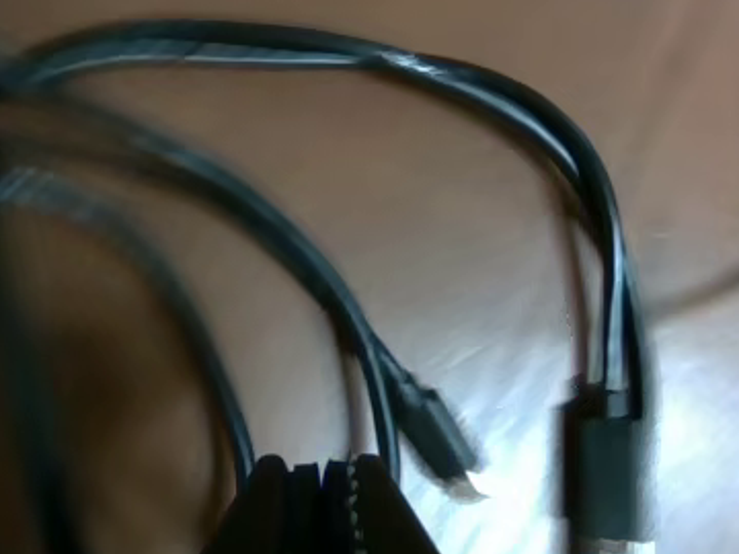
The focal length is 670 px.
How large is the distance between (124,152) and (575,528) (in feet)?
0.432

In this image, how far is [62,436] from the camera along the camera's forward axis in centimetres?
13.0

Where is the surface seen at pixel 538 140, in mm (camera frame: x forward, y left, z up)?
(158, -39, 32)

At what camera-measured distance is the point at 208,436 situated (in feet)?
0.450

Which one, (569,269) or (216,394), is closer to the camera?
(216,394)

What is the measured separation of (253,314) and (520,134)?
0.075 m

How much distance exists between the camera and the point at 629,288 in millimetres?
162

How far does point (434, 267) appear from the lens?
0.152m

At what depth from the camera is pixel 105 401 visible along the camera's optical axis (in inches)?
5.21

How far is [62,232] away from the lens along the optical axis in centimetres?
13.1

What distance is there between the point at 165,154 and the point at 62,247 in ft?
0.092

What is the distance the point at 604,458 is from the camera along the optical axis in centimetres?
16.0

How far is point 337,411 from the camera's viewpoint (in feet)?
0.477

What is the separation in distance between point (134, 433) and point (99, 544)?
2.3 centimetres

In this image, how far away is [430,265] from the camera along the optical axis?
152mm

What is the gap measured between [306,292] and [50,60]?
0.072 meters

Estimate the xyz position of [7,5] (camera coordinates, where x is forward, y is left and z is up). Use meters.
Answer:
(0.130, 0.075, 0.056)

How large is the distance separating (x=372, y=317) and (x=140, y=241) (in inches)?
2.06

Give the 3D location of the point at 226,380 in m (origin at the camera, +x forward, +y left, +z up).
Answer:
(0.138, 0.030, -0.022)

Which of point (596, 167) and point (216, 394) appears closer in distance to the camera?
point (216, 394)
